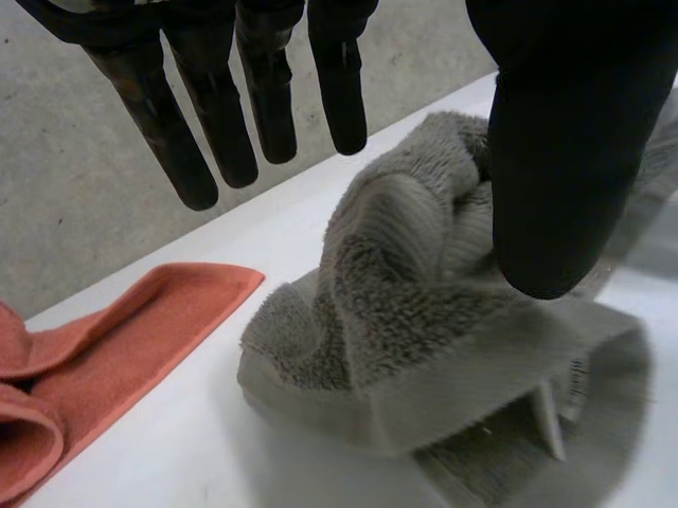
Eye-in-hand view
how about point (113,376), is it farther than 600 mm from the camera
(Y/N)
N.

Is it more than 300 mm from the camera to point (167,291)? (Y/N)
Y.

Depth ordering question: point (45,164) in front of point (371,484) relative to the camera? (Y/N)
N.

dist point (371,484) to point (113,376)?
226 mm.

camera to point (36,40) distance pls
527 mm.

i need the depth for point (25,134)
541 mm.

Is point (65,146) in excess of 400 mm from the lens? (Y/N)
Y.

